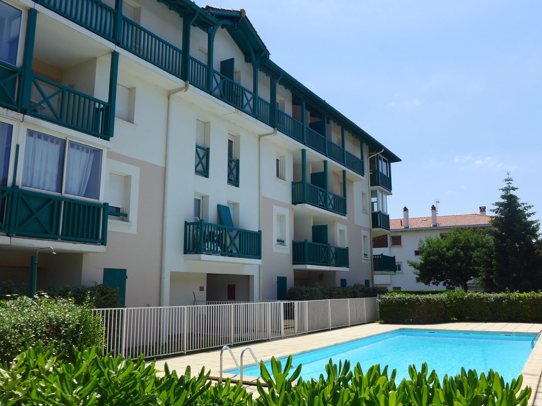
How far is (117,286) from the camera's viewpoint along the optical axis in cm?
1264

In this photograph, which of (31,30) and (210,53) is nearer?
(31,30)

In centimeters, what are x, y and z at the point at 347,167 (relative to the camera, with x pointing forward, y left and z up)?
(2628, -430, 198)

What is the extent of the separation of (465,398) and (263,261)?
16.4 m

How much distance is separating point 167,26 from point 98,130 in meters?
5.43

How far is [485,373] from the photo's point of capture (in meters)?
11.3

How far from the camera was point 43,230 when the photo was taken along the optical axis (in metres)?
10.3

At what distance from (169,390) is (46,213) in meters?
8.10

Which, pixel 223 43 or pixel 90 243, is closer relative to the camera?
pixel 90 243

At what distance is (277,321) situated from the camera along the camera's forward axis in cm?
1566

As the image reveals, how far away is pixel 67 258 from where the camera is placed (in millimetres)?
12203

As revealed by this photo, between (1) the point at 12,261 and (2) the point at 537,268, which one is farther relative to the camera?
(2) the point at 537,268

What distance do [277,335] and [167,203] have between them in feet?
18.8

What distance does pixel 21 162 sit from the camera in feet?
33.2

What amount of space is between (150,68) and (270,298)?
413 inches

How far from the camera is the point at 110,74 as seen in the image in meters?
12.7

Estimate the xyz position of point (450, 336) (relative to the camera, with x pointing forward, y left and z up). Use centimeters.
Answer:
(1806, -696, -520)

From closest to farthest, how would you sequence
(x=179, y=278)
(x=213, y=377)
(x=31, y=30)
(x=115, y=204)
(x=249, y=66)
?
1. (x=213, y=377)
2. (x=31, y=30)
3. (x=115, y=204)
4. (x=179, y=278)
5. (x=249, y=66)

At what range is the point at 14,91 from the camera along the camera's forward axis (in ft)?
33.6

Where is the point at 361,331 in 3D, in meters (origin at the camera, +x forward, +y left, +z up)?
(18.14, -3.51, -5.01)

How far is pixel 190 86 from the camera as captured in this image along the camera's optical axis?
15.2 metres

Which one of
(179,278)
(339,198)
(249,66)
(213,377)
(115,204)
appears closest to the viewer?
(213,377)

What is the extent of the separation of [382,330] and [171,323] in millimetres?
10179
